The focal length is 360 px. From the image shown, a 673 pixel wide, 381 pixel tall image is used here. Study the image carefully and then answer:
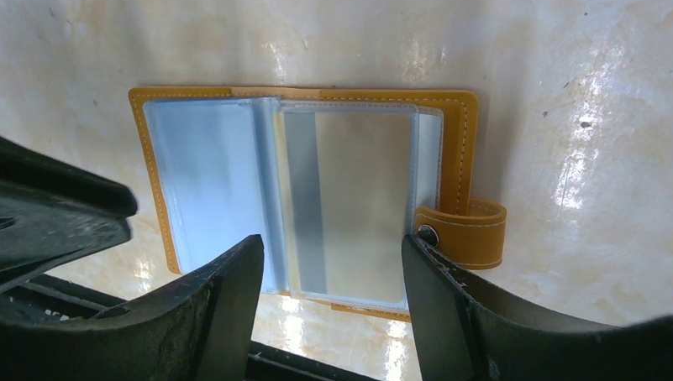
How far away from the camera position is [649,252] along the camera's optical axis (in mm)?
123

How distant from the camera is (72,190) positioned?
0.141m

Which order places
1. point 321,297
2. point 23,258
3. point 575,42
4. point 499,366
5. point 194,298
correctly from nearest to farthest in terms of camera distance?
point 499,366 → point 194,298 → point 575,42 → point 23,258 → point 321,297

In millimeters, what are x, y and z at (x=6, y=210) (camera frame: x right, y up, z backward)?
(-110, -7, -121)

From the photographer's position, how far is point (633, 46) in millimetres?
106

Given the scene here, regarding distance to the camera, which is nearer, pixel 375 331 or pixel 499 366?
pixel 499 366

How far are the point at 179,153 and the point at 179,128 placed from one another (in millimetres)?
12

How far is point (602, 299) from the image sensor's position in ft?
0.441

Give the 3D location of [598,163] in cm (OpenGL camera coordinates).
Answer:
(8.8, 0.9, -12.0)

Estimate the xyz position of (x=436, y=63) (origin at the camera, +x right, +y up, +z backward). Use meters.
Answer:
(0.035, 0.045, -0.127)

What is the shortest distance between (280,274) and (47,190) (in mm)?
98

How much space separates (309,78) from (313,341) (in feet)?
0.449

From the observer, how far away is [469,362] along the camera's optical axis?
7.4 centimetres

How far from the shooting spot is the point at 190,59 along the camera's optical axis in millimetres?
163

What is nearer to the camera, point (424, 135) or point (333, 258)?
point (424, 135)

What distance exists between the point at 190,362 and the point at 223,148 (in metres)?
0.105

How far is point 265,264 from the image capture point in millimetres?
177

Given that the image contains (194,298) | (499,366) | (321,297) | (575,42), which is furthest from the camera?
(321,297)

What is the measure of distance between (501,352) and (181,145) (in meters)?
0.157

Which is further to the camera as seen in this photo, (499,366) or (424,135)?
(424,135)

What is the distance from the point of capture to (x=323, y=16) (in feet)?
0.446

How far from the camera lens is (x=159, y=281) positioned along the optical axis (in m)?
0.227

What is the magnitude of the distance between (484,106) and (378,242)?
6.8 centimetres
